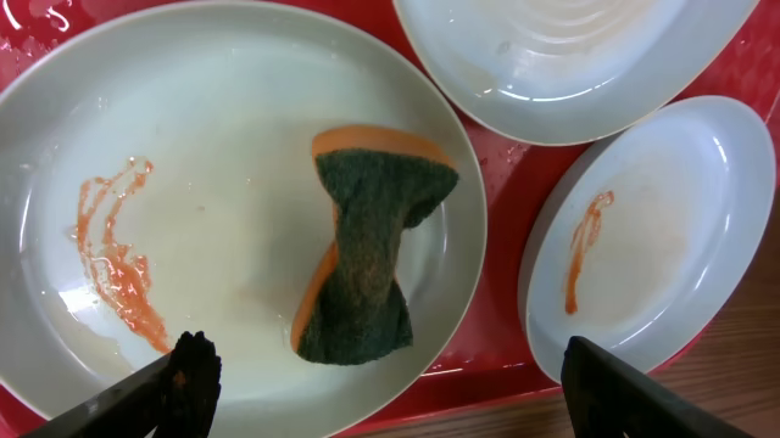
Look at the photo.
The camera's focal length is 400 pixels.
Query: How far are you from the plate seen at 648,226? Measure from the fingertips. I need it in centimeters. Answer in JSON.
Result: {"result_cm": 21.8}
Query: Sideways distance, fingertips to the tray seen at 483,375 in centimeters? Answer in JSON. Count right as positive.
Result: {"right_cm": 5.6}
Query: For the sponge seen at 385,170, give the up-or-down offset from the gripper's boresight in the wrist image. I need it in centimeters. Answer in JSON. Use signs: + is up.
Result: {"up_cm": 2.8}
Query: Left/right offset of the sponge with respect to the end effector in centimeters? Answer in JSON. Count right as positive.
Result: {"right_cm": -0.1}
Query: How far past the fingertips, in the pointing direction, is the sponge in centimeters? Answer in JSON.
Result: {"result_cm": 5.7}
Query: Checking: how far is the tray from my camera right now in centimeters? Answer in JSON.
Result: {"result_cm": 24.0}
